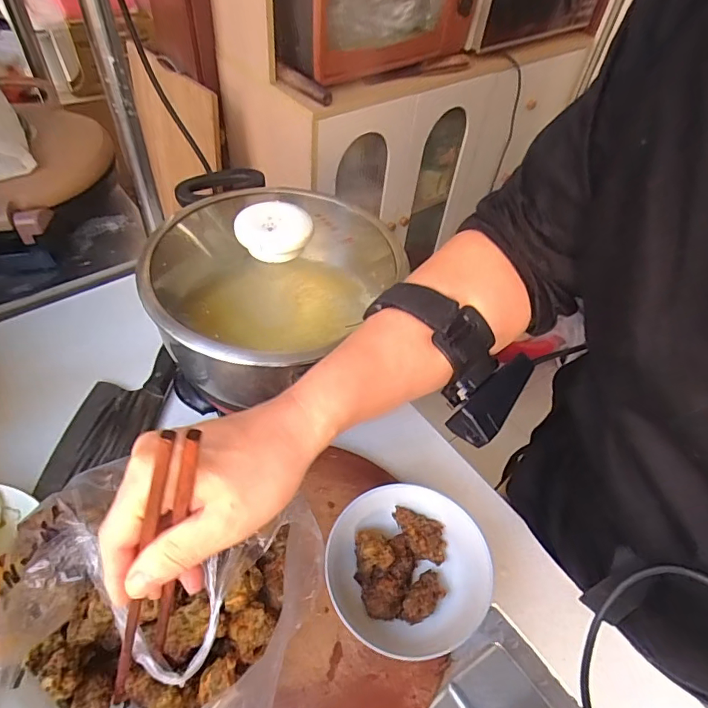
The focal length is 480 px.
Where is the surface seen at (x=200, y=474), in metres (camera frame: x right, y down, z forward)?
(-0.073, 0.058, 0.221)

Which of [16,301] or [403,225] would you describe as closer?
[16,301]

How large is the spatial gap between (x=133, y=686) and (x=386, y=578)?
0.668 ft

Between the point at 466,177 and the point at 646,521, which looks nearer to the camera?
the point at 646,521

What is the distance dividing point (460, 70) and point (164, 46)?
78.2 cm

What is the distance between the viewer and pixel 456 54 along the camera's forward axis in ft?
3.821

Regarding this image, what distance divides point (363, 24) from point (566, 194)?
1.003 m

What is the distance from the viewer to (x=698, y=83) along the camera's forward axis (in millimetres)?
204

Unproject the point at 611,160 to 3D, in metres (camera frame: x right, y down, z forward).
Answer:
(0.126, -0.093, 0.246)

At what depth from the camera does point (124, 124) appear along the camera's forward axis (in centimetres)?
57.2

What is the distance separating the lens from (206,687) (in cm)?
31.1

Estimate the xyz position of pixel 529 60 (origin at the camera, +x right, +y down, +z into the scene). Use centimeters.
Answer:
(44.7, -74.0, 130.5)

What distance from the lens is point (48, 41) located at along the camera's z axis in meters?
1.258

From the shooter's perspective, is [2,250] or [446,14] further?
[446,14]

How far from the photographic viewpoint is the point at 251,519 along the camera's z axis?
227mm

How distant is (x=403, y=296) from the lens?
0.992 ft

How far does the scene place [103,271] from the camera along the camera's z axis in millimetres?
658

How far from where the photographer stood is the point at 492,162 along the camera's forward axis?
1.557 meters

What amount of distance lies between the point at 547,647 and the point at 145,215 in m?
0.692

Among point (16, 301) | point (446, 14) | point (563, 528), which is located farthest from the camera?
point (446, 14)

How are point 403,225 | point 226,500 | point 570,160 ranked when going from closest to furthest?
1. point 226,500
2. point 570,160
3. point 403,225

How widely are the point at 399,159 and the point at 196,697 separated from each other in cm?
121.6

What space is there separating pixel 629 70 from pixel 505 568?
41.5cm
